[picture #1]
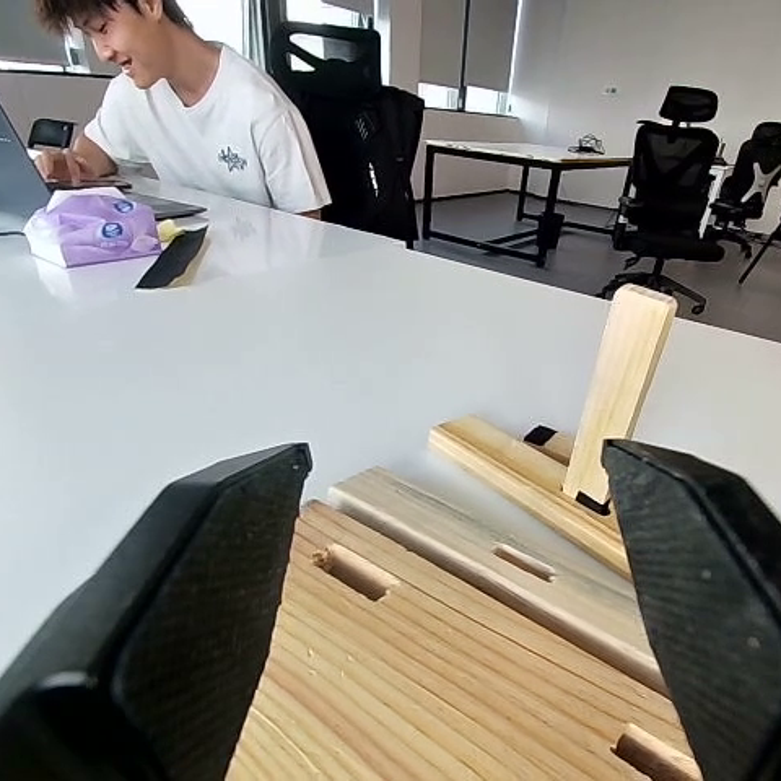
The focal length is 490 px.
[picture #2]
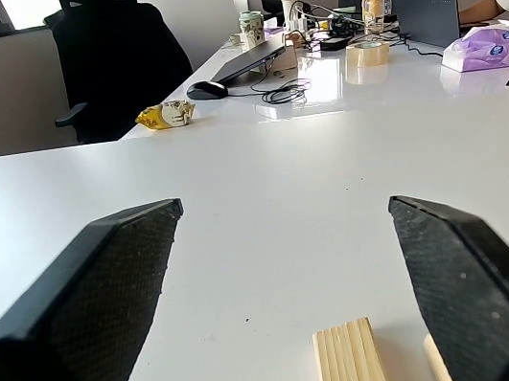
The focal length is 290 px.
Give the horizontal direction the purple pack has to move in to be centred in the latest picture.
Left.
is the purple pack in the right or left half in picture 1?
Left.
